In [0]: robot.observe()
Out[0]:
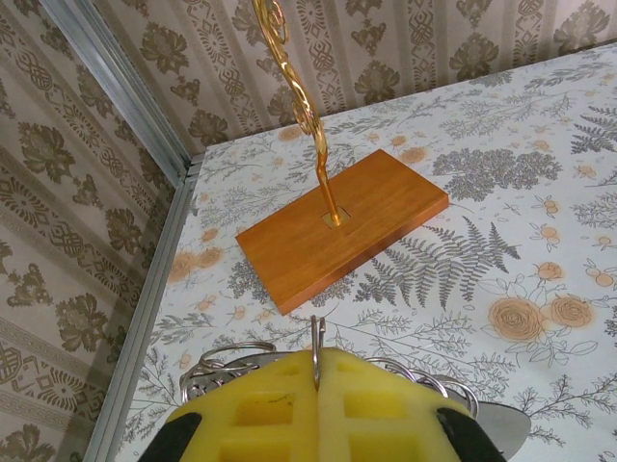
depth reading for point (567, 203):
366 mm
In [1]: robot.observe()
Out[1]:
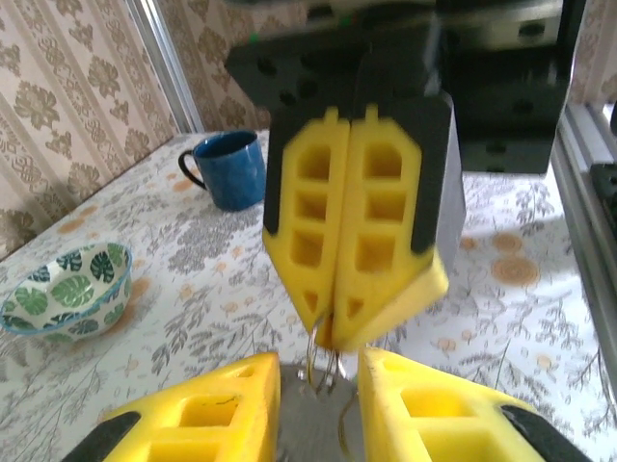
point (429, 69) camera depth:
94 mm
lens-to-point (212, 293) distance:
395 mm
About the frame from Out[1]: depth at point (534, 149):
120 mm
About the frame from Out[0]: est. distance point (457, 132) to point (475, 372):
308 mm
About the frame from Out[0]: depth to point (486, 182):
413 mm
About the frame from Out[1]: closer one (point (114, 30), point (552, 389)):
Point (552, 389)
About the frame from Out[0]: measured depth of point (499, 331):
305 mm
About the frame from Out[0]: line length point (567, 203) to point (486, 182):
80 mm
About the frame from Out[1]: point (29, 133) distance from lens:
569 mm
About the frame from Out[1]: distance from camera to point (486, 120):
119 mm
